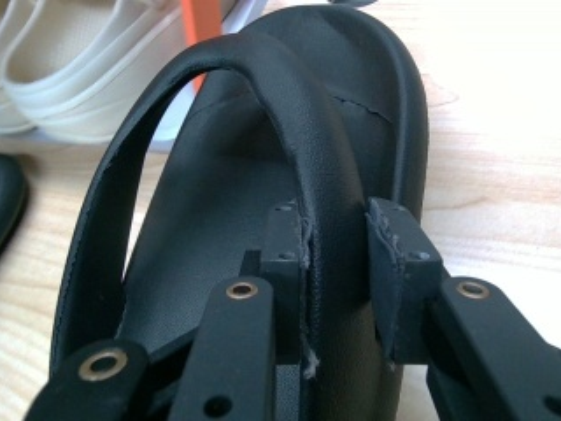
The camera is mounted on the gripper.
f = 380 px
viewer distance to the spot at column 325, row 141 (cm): 9.5
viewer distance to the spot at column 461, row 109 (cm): 20.1
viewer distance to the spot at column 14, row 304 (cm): 23.2
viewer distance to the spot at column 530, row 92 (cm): 19.3
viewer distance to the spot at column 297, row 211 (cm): 9.6
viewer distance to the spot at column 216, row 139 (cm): 17.8
